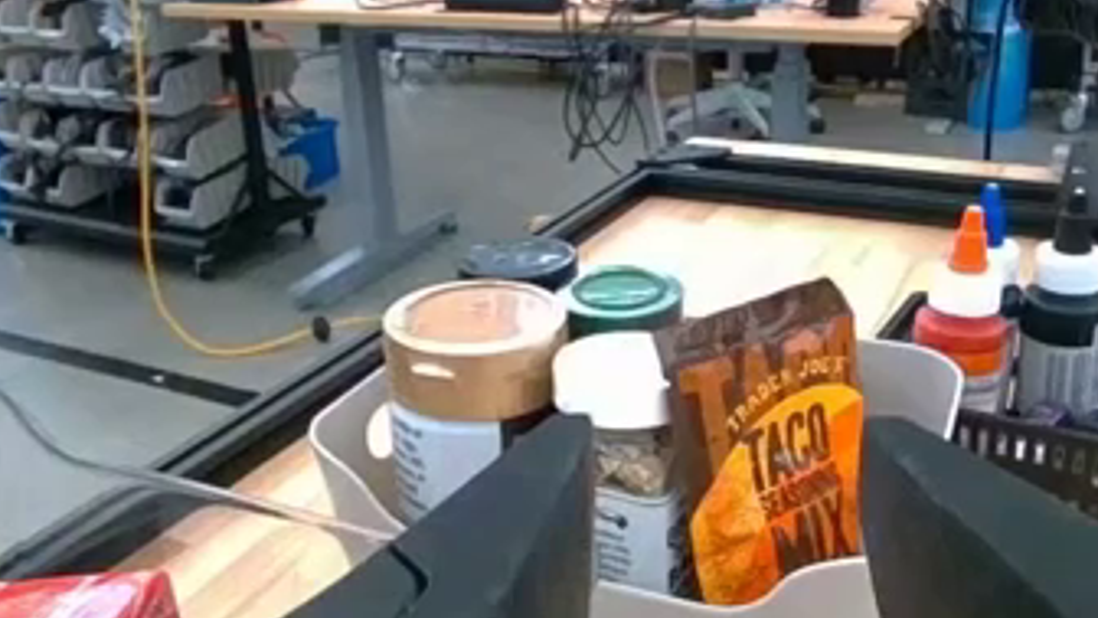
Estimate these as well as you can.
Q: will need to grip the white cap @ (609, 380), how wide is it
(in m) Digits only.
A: 0.031
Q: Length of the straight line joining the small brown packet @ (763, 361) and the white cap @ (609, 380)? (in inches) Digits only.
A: 1.8
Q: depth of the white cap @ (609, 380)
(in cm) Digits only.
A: 30.3
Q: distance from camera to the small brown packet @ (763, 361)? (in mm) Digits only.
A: 310
